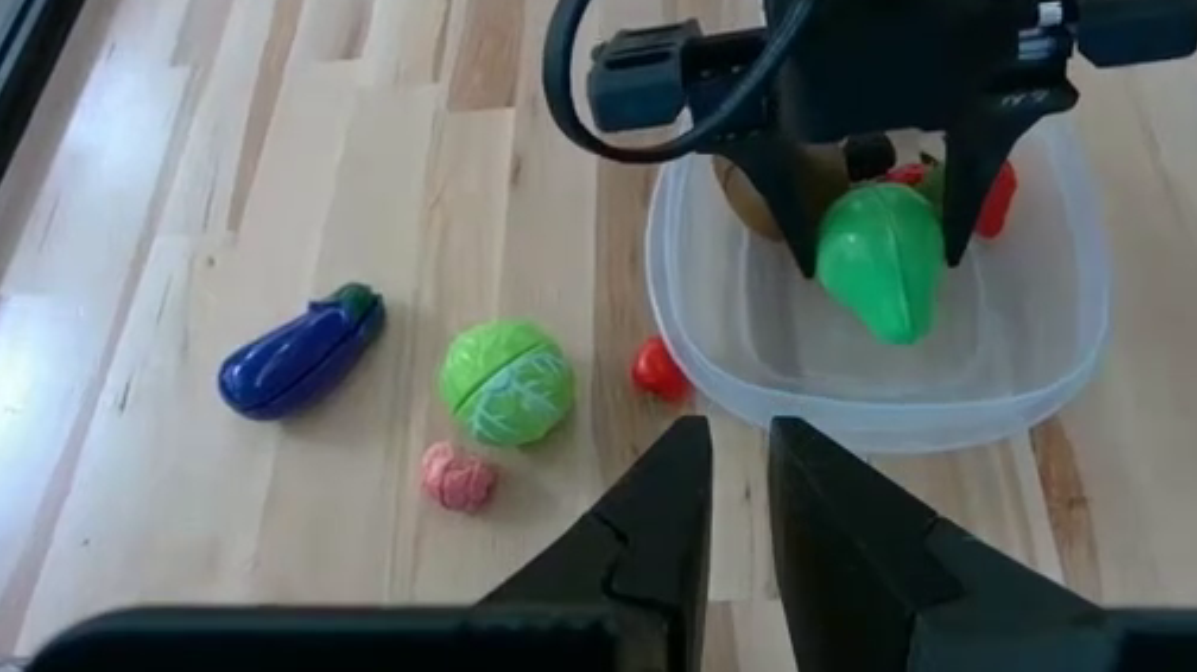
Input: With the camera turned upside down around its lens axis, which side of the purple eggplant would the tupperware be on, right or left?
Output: left
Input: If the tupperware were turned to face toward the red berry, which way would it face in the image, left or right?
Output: left
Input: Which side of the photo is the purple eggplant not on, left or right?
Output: right
